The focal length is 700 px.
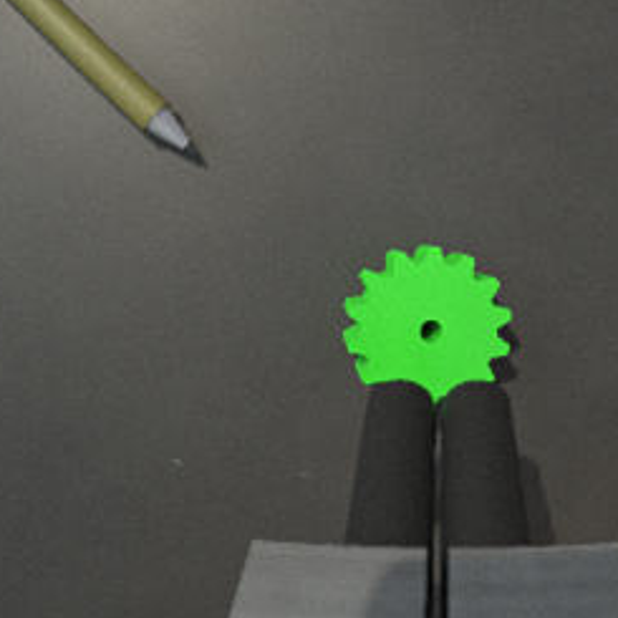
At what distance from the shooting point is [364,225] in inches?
7.33

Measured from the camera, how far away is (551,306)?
0.189m

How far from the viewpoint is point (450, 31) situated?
0.180 metres

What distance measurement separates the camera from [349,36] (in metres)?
0.180

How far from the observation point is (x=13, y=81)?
0.181 meters

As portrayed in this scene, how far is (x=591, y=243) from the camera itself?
187mm

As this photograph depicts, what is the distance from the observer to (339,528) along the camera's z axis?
196 millimetres

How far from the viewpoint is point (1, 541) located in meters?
0.197
